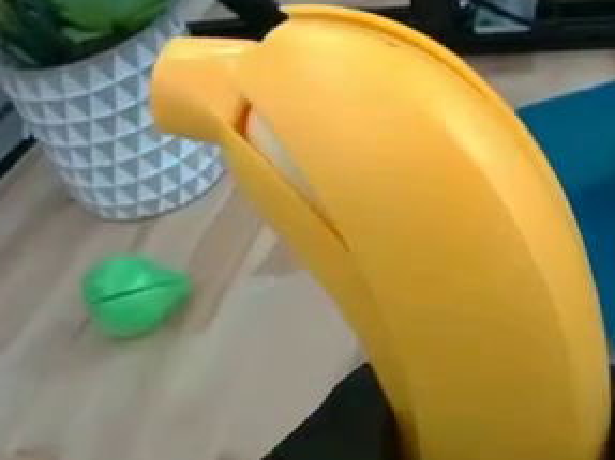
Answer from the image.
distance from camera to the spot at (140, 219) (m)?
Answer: In this image, the depth of the spot at (140, 219) is roughly 0.557 meters.
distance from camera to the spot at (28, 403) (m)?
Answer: In this image, the depth of the spot at (28, 403) is roughly 0.440 meters.
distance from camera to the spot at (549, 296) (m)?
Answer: In this image, the depth of the spot at (549, 296) is roughly 0.078 meters.
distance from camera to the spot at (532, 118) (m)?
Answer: In this image, the depth of the spot at (532, 118) is roughly 0.417 meters.
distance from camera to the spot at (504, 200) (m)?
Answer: In this image, the depth of the spot at (504, 200) is roughly 0.078 meters.
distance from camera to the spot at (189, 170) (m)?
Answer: In this image, the depth of the spot at (189, 170) is roughly 0.544 meters.
